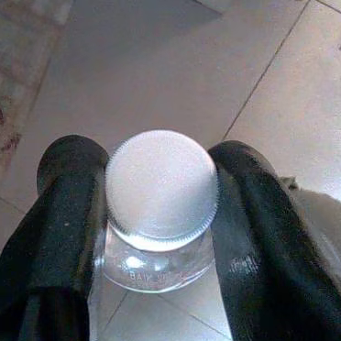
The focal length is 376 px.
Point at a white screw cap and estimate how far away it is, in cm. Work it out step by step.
Position in the image: (160, 189)
Opposite edges: (161, 130), (161, 251)
Apparent size = 251 - 130 = 121 px
Physical size ≈ 2.9 cm
Depth = focal length · physical size / apparent size = 376 · 2.9 / 121 = 9.0 cm
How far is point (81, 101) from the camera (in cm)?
71.0
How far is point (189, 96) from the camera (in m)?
0.670
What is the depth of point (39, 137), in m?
0.735
